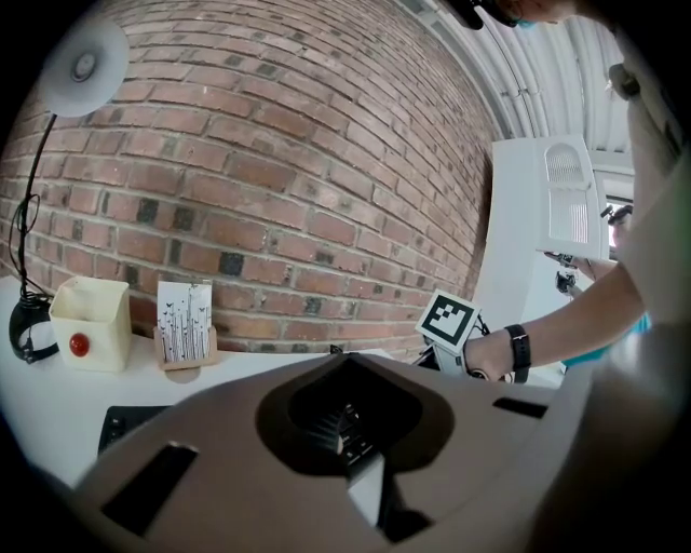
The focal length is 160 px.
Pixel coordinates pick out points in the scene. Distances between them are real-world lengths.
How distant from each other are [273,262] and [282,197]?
12.5 cm

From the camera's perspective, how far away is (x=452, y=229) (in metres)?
0.58

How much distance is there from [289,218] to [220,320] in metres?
0.24

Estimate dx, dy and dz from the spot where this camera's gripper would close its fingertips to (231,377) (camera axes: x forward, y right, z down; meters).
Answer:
(0.099, -0.197, 0.115)

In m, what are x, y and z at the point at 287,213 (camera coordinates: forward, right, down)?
(0.286, -0.111, -0.117)

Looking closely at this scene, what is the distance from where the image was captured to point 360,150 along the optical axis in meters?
0.32

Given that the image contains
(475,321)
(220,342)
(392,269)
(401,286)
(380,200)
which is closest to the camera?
(475,321)

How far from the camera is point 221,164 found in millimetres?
207

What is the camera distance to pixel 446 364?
0.16 meters

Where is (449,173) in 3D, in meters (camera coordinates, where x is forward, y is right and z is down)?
(0.514, 0.403, -0.399)

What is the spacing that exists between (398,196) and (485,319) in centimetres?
69.7

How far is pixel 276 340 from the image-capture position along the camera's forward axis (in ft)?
1.07

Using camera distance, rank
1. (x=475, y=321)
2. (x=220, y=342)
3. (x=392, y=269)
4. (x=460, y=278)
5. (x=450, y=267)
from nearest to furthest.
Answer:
(x=475, y=321)
(x=220, y=342)
(x=392, y=269)
(x=450, y=267)
(x=460, y=278)

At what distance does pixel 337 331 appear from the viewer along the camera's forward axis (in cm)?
40.1

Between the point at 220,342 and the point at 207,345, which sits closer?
the point at 207,345

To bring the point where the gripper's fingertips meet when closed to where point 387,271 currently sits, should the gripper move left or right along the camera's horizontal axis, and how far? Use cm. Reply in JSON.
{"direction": "right", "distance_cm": 10.4}

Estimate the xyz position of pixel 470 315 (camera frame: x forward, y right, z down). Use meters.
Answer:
(0.167, 0.150, 0.050)

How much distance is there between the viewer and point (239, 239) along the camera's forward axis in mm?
253

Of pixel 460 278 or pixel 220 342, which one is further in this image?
pixel 460 278

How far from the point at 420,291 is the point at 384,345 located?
22.4 cm

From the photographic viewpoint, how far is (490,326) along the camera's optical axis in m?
0.59

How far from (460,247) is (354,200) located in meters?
0.59

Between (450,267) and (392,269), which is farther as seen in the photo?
(450,267)

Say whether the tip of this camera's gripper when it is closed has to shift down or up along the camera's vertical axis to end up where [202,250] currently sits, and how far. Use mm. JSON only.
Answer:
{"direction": "up", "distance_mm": 97}

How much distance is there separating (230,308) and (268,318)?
0.08 metres

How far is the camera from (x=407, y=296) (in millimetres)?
513

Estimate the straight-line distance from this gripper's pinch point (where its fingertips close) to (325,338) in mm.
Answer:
303
